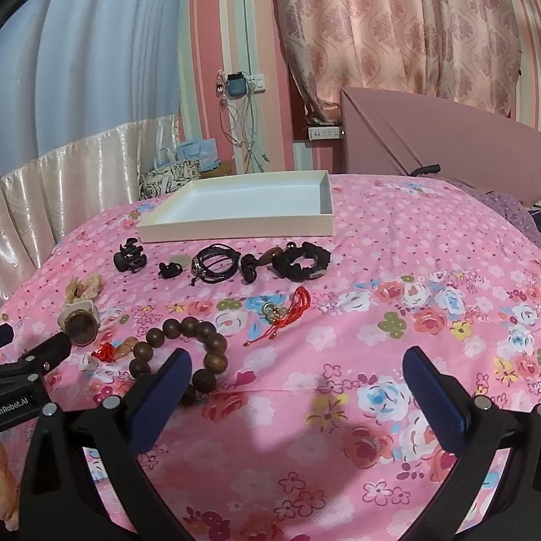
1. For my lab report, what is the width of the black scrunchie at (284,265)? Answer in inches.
2.3 in, roughly.
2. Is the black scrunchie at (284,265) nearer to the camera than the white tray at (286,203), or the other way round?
Pretty sure it's the black scrunchie.
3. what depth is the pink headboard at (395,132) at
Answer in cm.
Somewhere near 97.1 cm.
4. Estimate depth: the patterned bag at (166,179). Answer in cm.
75.7 cm from the camera.
